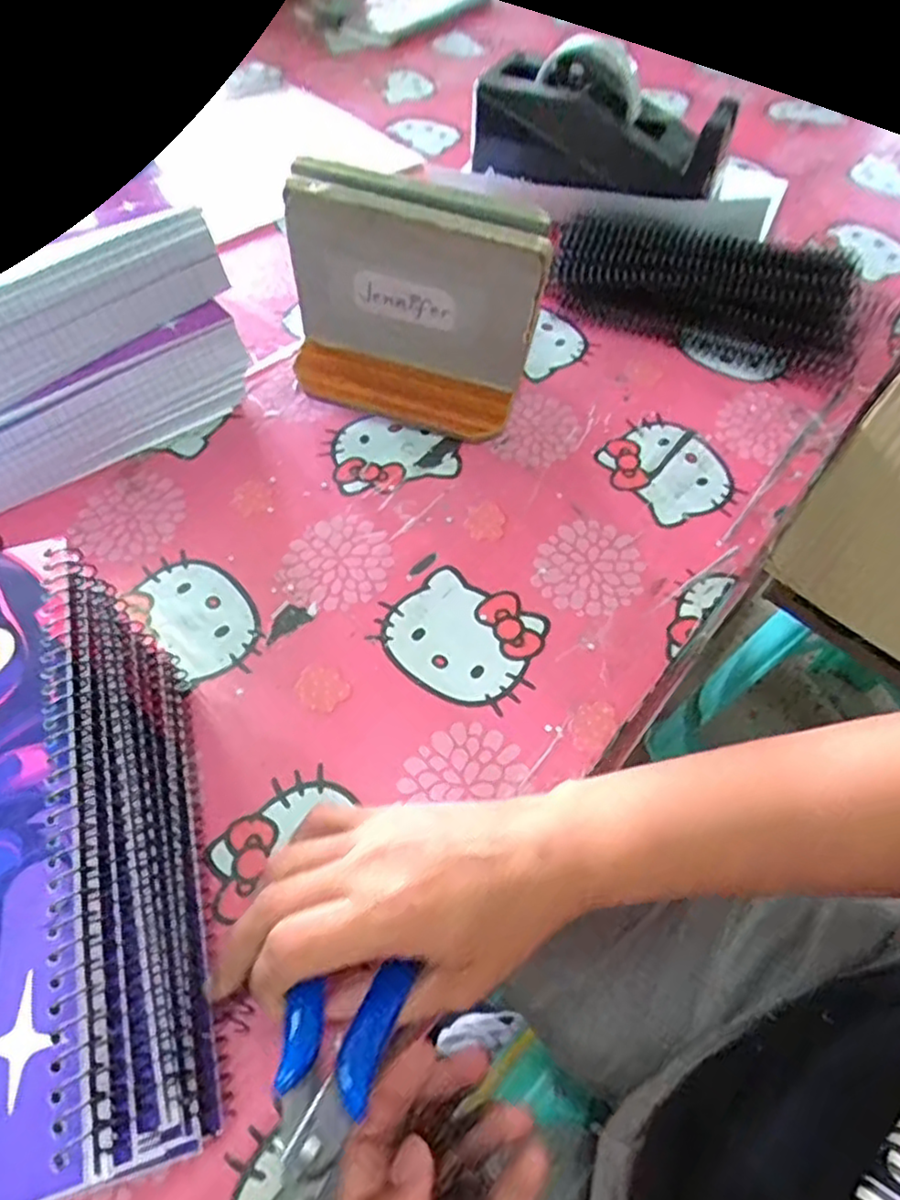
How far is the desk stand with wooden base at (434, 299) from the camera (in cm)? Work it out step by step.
Edges: (283, 195), (553, 261)
Physical span ≈ 16.7 cm
Span in the image = sqrt((553 - 283)^2 + (261 - 195)^2) = 278 px
Focal length ≈ 700 px
Depth = focal length * physical span / span in the image = 700 * 16.7 / 278 = 42.1 cm
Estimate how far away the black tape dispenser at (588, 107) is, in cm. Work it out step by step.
Edges: (474, 97), (734, 128)
Physical span ≈ 21.0 cm
Span in the image = sqrt((734 - 474)^2 + (128 - 97)^2) = 262 px
Depth = focal length * physical span / span in the image = 700 * 21.0 / 262 = 56.1 cm
